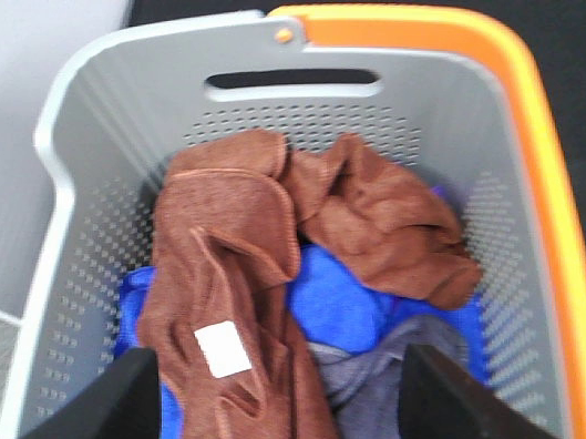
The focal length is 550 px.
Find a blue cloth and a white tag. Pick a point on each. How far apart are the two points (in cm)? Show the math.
Blue cloth: at (339, 300), depth: about 36.6 cm
White tag: at (223, 349), depth: about 28.3 cm
Gap in the image plane: about 7.2 cm
Depth gap = 36.6 - 28.3 = 8.3 cm
Distance = sqrt(gap in the image plane^2 + depth gap^2) = sqrt(7.2^2 + 8.3^2) = 11.0 cm
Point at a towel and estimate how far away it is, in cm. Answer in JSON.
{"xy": [223, 278], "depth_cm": 26.6}
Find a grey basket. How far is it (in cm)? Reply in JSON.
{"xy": [58, 177], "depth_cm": 31.2}
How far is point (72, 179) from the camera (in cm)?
31.8
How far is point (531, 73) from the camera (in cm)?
27.3
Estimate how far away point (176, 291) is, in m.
0.362
